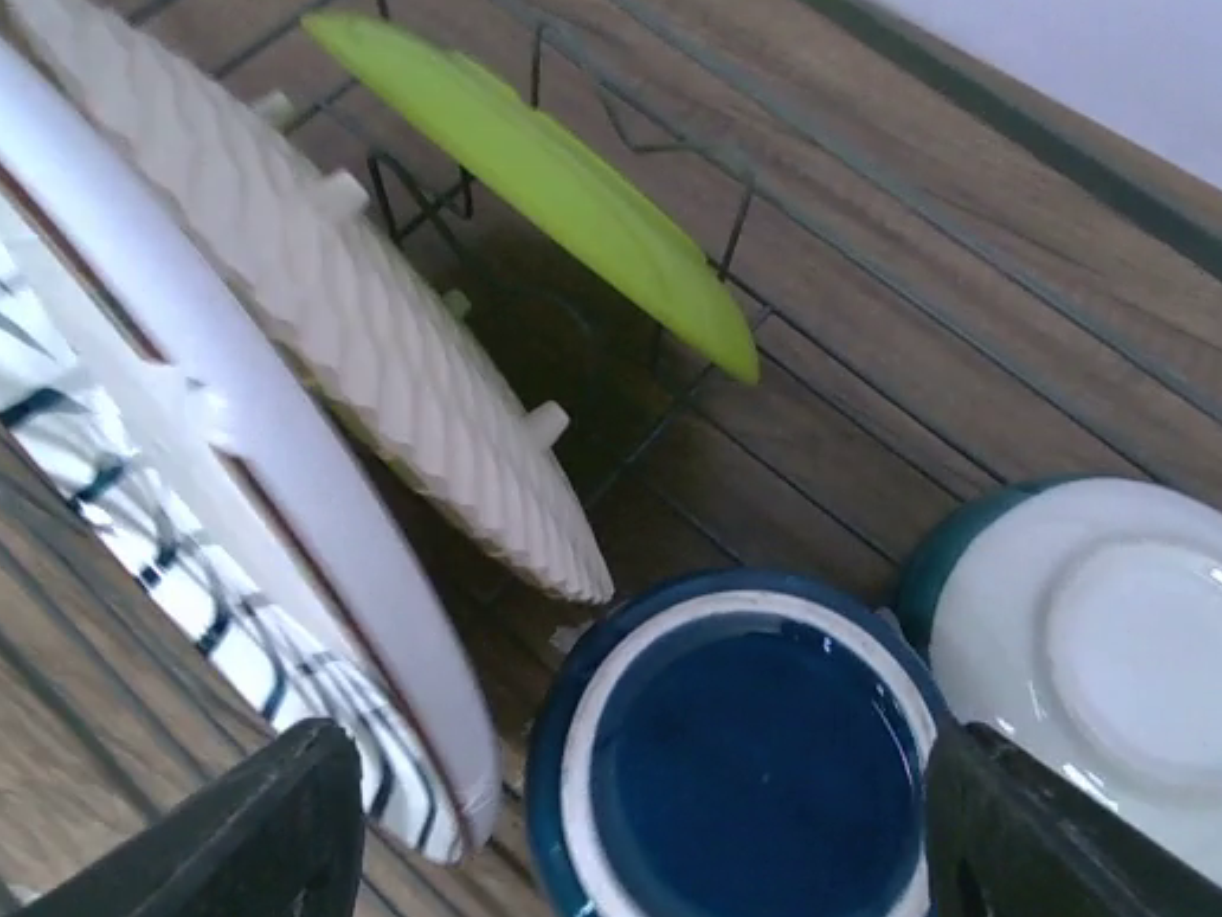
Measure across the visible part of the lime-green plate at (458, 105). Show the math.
Actual size ≈ 12.2 cm
Edge pixels: (347, 14), (752, 338)
Size in pixels = √((752 − 347)² + (338 − 14)²) = 519 px
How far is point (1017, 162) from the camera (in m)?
0.360
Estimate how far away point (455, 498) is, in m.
0.156
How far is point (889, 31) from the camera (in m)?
0.380
